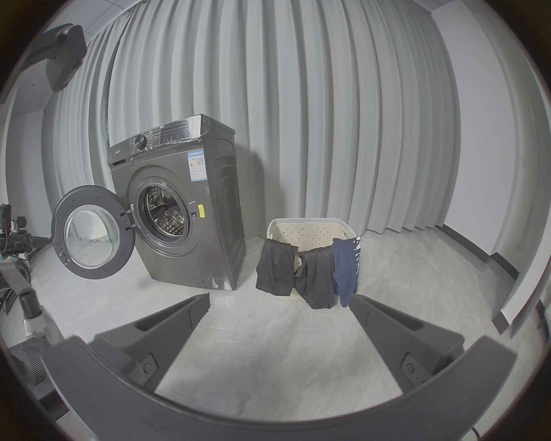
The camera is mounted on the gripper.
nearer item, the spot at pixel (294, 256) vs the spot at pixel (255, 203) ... the spot at pixel (294, 256)
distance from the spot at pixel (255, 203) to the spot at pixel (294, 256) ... 27.7 inches
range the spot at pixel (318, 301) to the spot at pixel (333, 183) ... 33.4 inches
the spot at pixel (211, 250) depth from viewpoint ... 25.0 inches
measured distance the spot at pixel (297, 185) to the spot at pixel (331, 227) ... 16.4 inches
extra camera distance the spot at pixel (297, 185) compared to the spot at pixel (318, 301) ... 17.6 inches
